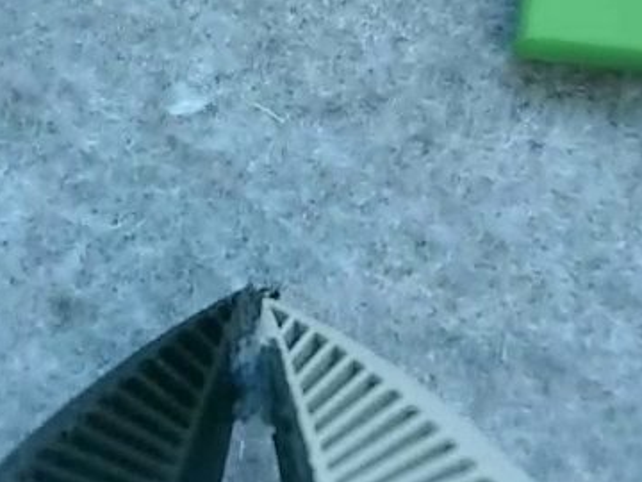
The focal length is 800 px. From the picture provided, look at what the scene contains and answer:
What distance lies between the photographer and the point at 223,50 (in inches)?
5.32

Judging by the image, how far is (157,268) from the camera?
0.444 feet

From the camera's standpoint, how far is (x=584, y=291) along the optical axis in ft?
0.42

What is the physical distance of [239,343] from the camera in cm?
11.6

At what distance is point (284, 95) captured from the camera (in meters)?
0.13

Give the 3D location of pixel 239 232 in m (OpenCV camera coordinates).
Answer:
(-0.014, -0.001, 0.134)

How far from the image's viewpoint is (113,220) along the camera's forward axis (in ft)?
0.45

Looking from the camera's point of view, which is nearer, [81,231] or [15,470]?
[15,470]

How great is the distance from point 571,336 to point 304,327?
0.143 feet

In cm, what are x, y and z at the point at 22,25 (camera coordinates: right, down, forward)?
(-5.3, -3.8, 13.9)

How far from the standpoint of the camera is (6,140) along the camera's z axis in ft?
0.46

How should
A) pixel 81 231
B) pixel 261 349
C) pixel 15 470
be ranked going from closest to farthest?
pixel 15 470 < pixel 261 349 < pixel 81 231

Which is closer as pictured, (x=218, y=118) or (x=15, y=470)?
(x=15, y=470)

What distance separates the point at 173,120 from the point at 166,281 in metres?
0.03

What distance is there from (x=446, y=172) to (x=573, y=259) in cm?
2.4

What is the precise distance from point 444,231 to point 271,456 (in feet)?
0.15

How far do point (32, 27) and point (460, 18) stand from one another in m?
0.07

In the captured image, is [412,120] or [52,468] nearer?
[52,468]

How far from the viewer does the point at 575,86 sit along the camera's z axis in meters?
0.13

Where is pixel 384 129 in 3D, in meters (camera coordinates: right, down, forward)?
(0.010, -0.018, 0.132)

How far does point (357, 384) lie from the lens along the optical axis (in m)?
0.10

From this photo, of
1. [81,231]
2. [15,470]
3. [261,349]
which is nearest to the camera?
[15,470]
